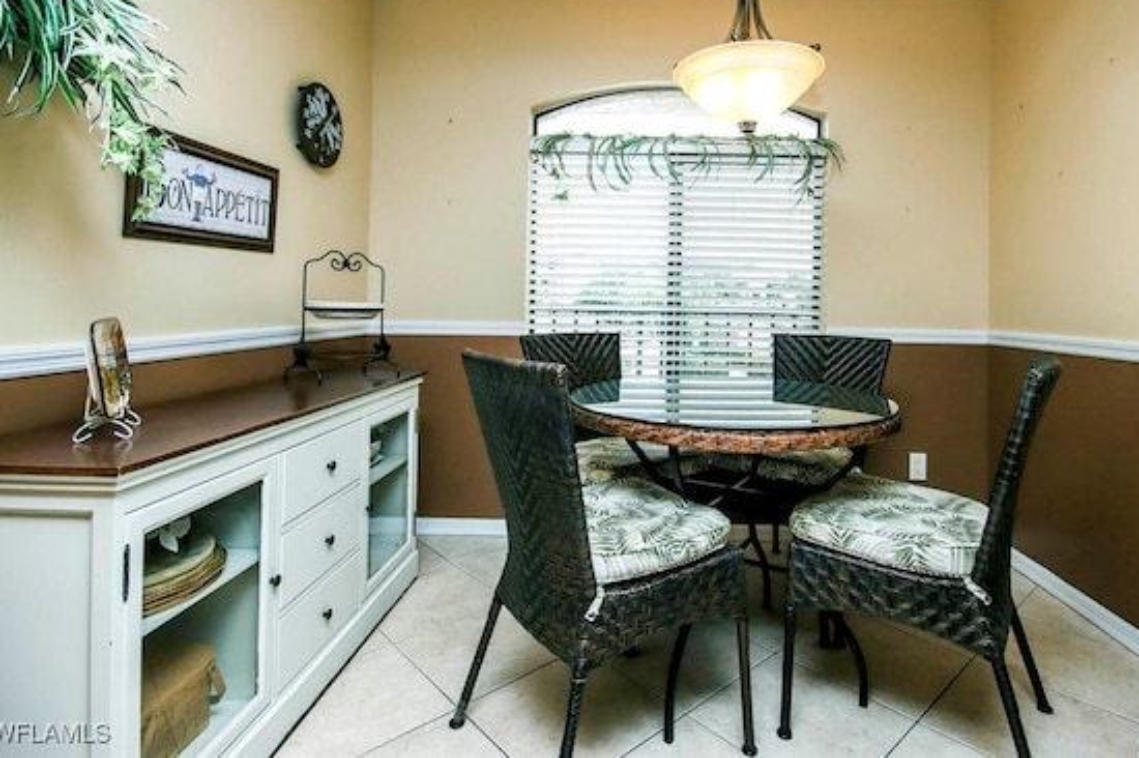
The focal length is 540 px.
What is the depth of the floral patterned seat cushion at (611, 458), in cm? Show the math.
Edge pixels: (577, 465), (637, 457)
True size: about 21.9 cm
Size in pixels = sqrt((637 - 577)^2 + (465 - 457)^2) = 61 px
Distance = focal length * true size / size in pixels = 540 * 21.9 / 61 = 193.9 cm
